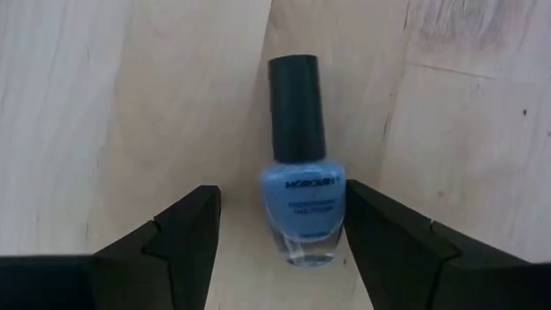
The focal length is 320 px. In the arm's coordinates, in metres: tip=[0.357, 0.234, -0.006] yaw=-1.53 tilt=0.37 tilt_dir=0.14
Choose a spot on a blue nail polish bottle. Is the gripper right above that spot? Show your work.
Blue nail polish bottle: pixel (303, 191)
Going straight down, the gripper lands at: (280, 191)
Offset right in the image ≈ 0.006 m
Offset up in the image ≈ 0.003 m
Image right, in the arm's axes = (cos(yaw), sin(yaw)) = (cos(-1.53), sin(-1.53)) = (0.041, -0.999)
Image up, in the arm's axes = (-sin(yaw), cos(yaw)) = (0.999, 0.041)
Move = offset right × image right + offset up × image up = 0.006 × (0.041, -0.999) + 0.003 × (0.999, 0.041) = (0.003, -0.006) m
Target = tip + move = (0.357, 0.234) + (0.003, -0.006) = (0.360, 0.228) m
Length of the move = √(0.003² + (-0.006)²) = 0.007 m
Lined up (within 0.02 m)? 0.007 < 0.02, so yes
